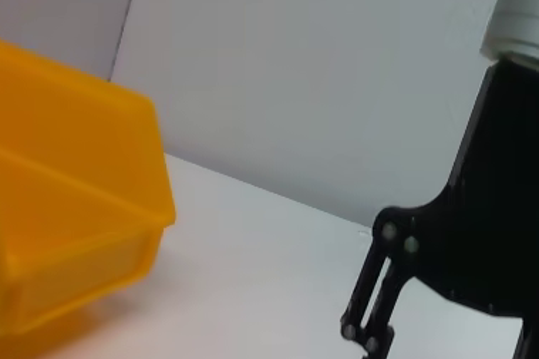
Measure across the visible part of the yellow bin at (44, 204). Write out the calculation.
Real size: about 16.0 cm
Edges: (60, 64), (60, 345)
Apparent size = 345 - 64 = 281 px
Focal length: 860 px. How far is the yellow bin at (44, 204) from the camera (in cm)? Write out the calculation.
Depth = focal length * real size / apparent size = 860 * 16.0 / 281 = 49.0 cm
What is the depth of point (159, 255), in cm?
60.1
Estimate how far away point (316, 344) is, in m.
0.54
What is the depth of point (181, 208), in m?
0.70
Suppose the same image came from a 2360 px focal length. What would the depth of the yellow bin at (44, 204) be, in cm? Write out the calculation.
Depth = focal length * real size / apparent size = 2360 * 16.0 / 281 = 134.4 cm
